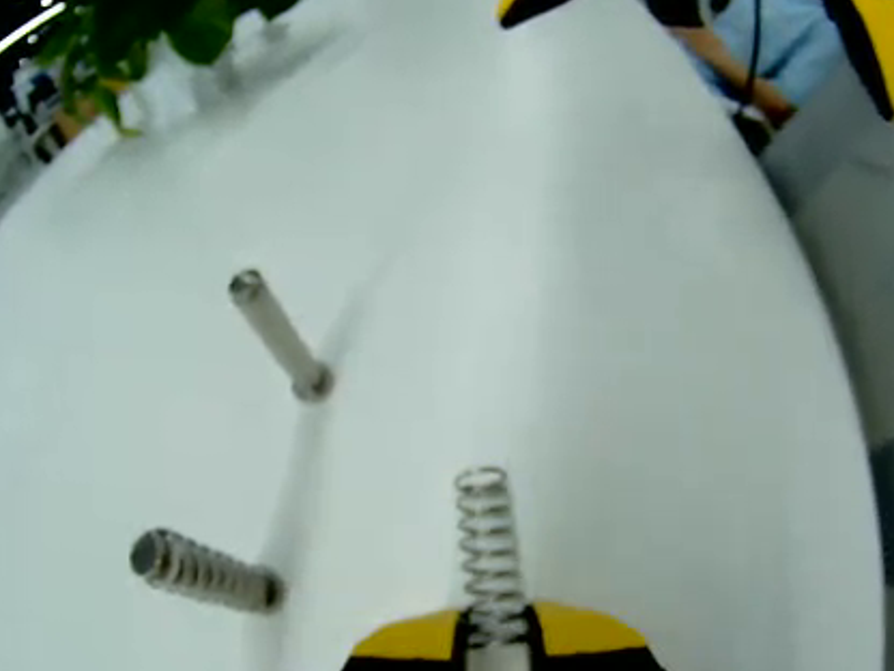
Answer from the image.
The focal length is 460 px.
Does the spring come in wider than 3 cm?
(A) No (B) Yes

A

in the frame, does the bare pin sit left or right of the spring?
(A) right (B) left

B

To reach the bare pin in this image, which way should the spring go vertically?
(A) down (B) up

B

